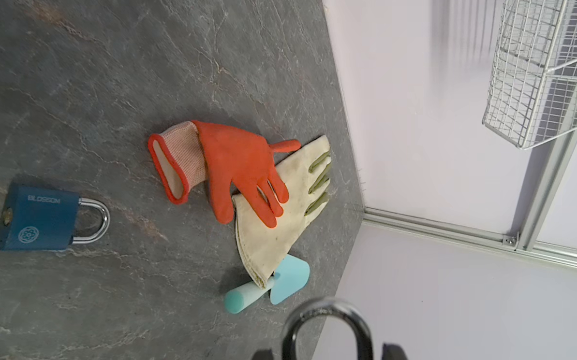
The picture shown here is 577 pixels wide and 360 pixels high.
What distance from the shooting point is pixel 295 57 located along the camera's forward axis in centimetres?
47.0

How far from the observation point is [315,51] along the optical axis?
516 mm

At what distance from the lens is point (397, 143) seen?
0.702m

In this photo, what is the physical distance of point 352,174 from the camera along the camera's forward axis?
751 mm

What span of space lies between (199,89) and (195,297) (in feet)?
0.681

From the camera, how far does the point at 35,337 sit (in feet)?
0.794

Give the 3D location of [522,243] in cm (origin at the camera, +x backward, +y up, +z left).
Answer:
(-70.5, -13.8, -54.5)

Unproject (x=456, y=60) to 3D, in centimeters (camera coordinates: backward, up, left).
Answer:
(-52.2, 18.7, -28.3)

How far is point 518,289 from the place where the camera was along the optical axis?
2.271 ft

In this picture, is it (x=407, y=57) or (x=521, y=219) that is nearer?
(x=407, y=57)

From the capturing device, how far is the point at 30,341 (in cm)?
24.0

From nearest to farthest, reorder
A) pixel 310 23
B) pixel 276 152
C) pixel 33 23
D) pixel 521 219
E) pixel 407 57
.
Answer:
pixel 33 23
pixel 276 152
pixel 310 23
pixel 407 57
pixel 521 219

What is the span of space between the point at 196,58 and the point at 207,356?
1.031ft

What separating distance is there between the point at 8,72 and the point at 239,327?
354 millimetres

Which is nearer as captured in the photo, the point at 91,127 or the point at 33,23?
the point at 33,23

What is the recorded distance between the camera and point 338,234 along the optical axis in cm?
72.7

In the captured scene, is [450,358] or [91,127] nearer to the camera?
[91,127]

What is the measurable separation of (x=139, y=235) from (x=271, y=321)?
0.954ft

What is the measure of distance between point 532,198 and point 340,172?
0.388 meters

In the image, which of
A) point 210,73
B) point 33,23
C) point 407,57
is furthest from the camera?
point 407,57

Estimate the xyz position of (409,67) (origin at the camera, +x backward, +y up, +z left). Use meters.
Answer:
(-0.564, 0.187, -0.219)

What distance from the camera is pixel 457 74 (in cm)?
53.6

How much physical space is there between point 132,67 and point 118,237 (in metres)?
0.129
